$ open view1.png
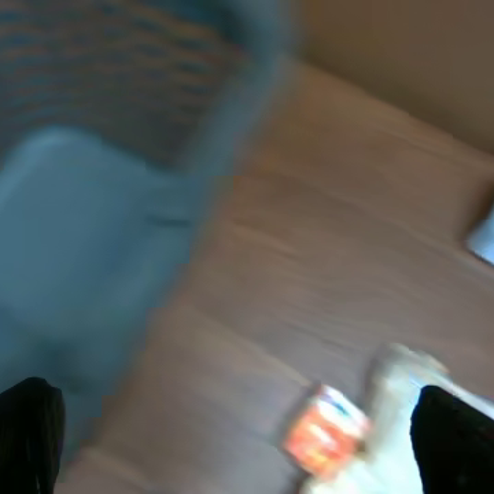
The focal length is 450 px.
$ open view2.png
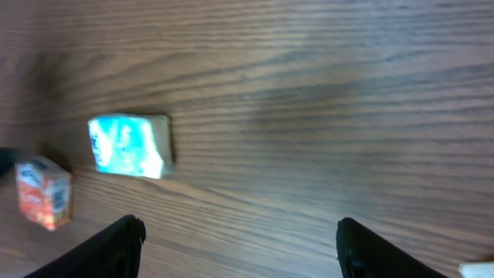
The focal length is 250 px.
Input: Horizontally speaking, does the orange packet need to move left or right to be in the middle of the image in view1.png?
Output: left
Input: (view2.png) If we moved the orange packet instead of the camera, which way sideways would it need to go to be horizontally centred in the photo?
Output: right
